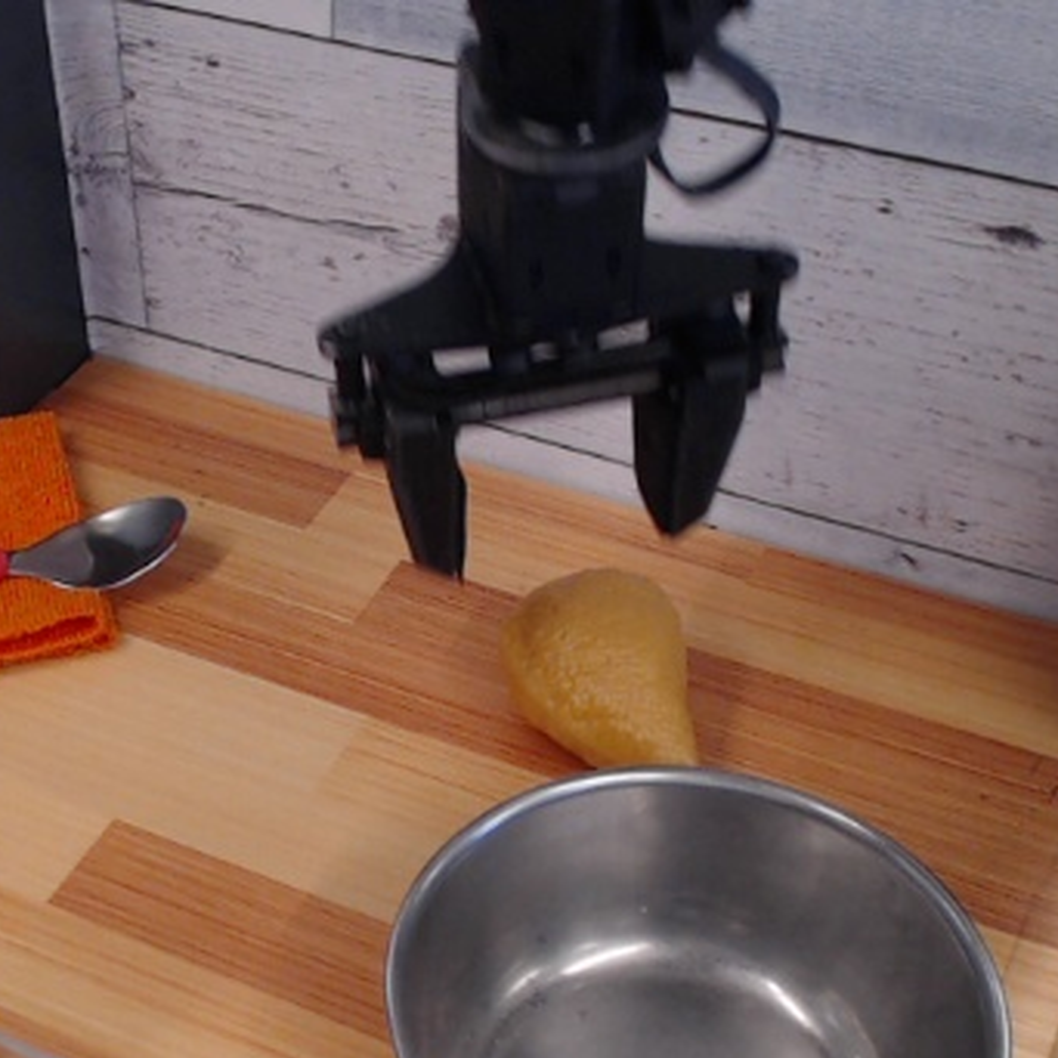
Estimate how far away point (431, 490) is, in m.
0.412
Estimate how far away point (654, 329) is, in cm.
42.3
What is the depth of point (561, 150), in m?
0.353
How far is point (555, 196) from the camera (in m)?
0.367
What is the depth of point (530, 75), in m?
0.352
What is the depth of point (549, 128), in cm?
35.7
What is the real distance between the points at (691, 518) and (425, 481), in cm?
6.9
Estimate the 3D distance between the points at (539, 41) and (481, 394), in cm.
8.2
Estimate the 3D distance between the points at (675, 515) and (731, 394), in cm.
3.5
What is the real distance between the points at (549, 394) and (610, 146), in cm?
6.9
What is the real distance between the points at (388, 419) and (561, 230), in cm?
5.6
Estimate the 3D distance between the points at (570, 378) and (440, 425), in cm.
3.3
